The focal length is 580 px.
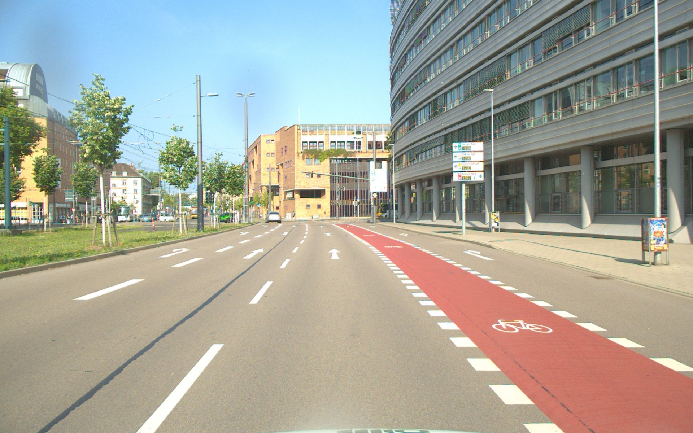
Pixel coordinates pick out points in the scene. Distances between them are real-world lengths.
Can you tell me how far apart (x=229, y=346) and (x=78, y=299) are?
4.42m

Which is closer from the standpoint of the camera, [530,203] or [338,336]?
[338,336]

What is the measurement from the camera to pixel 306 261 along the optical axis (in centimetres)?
1726

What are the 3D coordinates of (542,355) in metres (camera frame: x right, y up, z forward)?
(2.03, -1.45, 6.22)

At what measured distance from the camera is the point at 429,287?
11.6 m

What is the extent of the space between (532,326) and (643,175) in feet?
87.8

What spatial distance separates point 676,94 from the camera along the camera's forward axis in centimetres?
2204

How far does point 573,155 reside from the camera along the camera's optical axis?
31.2 meters

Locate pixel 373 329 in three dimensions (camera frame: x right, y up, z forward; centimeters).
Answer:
(28, -143, 749)

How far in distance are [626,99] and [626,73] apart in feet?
3.81

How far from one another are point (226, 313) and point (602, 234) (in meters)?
23.0

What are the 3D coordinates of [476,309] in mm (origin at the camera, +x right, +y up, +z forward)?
(1927, -1432, 9036)

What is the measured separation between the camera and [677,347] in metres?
6.68

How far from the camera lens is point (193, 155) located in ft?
109

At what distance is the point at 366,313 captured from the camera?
866cm

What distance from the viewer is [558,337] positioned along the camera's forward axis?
7120mm

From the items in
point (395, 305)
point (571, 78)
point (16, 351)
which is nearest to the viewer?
point (16, 351)

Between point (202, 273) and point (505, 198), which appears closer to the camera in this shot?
point (202, 273)

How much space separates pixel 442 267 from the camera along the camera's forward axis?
1562 cm

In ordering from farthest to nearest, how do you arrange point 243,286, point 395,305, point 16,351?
point 243,286 > point 395,305 > point 16,351

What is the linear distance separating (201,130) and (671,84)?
26483mm

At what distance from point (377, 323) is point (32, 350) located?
4127 mm
